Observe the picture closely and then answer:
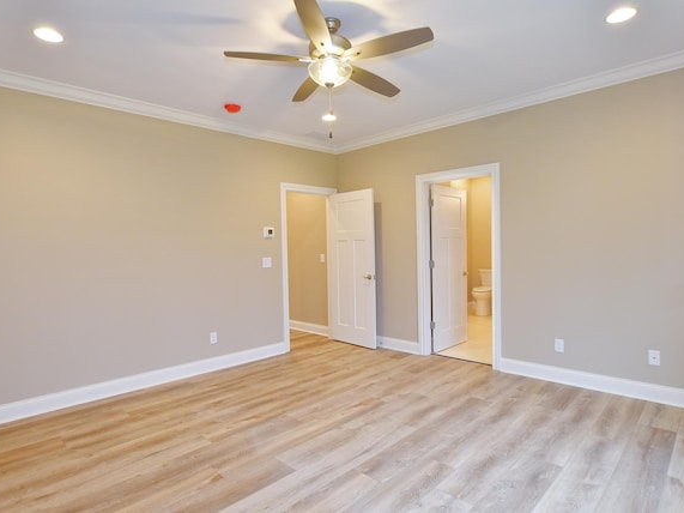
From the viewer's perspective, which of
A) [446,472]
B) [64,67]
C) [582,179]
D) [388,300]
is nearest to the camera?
[446,472]

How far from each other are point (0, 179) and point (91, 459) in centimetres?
228

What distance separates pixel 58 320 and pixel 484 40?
4.02 metres

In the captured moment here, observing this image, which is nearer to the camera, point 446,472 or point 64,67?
point 446,472

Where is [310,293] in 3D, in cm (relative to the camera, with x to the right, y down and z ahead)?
(-49, 57, 614)

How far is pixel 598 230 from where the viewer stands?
349 cm

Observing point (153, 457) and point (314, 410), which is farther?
point (314, 410)

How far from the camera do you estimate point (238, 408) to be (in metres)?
3.32

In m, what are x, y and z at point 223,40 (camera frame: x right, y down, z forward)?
(-0.80, -1.46, 2.63)

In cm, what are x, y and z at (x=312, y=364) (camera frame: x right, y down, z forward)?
(-34, 123, 447)

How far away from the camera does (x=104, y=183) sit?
11.7 ft

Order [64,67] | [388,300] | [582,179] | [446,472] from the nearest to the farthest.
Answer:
[446,472], [64,67], [582,179], [388,300]

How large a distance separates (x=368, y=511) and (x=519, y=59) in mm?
3244

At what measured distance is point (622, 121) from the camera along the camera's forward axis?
11.0 feet

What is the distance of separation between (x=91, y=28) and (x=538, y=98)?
3.66m

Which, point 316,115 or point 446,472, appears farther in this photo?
point 316,115

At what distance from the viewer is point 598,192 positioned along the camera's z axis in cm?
348

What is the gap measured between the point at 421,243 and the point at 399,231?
355mm

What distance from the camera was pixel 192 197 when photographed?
414 cm

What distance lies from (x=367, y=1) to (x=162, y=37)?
137 cm

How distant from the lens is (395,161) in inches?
195

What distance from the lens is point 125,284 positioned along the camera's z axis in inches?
145

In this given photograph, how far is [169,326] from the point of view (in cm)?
398
